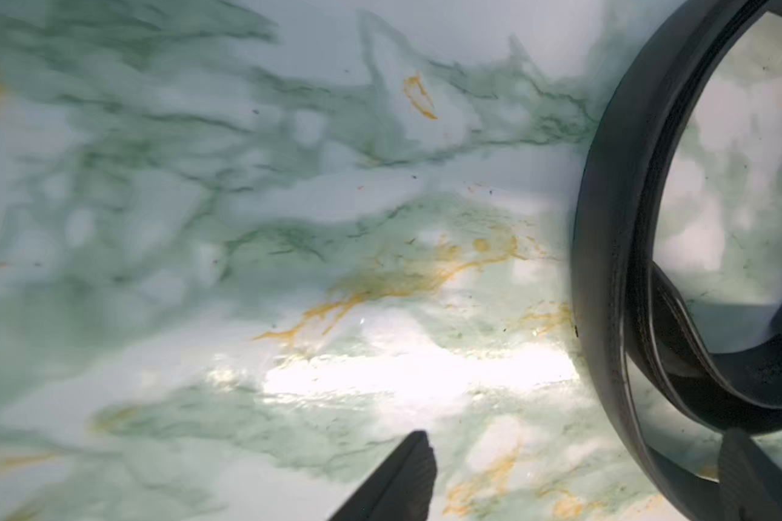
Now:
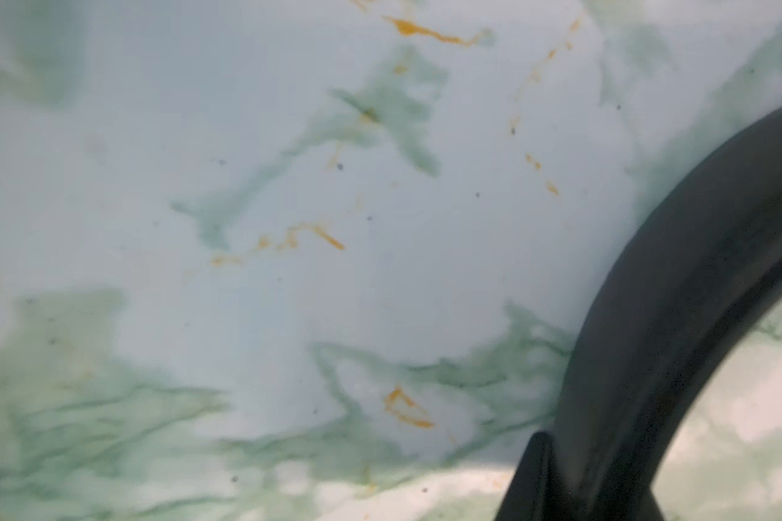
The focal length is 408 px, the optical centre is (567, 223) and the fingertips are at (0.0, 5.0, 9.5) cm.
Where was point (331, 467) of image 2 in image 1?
[344, 129]
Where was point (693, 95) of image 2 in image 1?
out of view
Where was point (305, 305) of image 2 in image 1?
out of view
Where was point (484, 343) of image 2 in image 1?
[488, 62]
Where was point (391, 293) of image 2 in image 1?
out of view
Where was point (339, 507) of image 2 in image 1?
[340, 170]
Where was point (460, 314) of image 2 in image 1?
[477, 31]
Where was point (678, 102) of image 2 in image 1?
out of view
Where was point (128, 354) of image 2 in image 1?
out of view
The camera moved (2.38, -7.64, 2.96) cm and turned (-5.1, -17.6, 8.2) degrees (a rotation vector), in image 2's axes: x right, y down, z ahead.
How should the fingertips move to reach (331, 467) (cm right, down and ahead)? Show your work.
Same point in image 1: (344, 129)
Lens distortion: small
Without the rotation = (344, 129) rotated by (5.1, 17.6, -8.2) degrees = (472, 124)
Parallax in y = 124 - 467 = -343 px
Pixels from centre = 124 - 223 = -99 px
Depth = (focal length * move down - pixels from centre * move ahead) / parallax = (408 * (-7.64) - (-99) * 2.96) / (-343) = (-3117.12 - (-293.04)) / (-343) = -2824.08 / (-343) = 8.2 cm
Right of the camera: about -4.8 cm
Down from the camera: about 4.7 cm
From the fingertips = (right, down, depth) - fingertips = (-4.8, 4.7, 8.2) - (0.0, 5.0, 9.5) = (-4.8, -0.3, -1.3) cm
Between the fingers? maybe
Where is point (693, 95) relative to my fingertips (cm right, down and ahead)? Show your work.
Same point in image 1: out of view, so can't triangulate
Depth: about 7.9 cm
Right of the camera: about 2.4 cm
Down from the camera: about -2.3 cm
From the fingertips = (right, down, depth) - fingertips = (2.4, -2.3, 7.9) - (0.0, 5.0, 9.5) = (2.4, -7.3, -1.6) cm
Between the fingers? no
